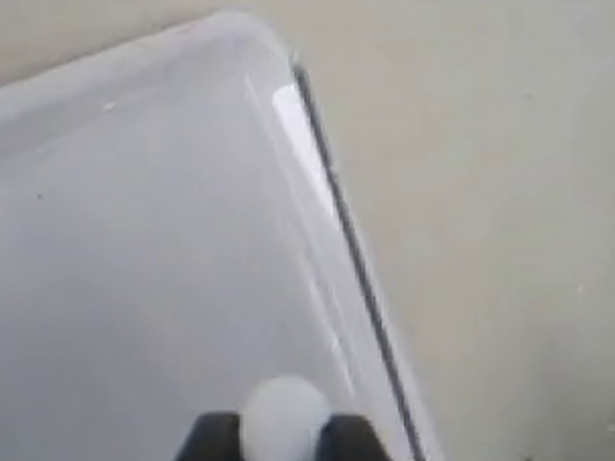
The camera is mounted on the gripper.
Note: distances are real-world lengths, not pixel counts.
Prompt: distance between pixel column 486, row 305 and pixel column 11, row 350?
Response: 0.240 meters

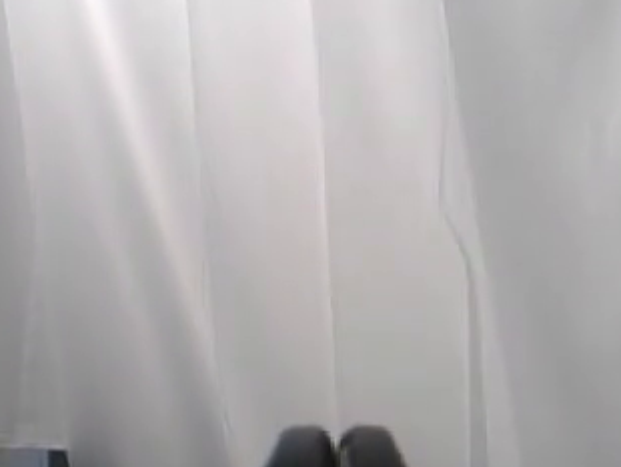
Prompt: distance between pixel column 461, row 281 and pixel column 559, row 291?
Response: 0.077 meters

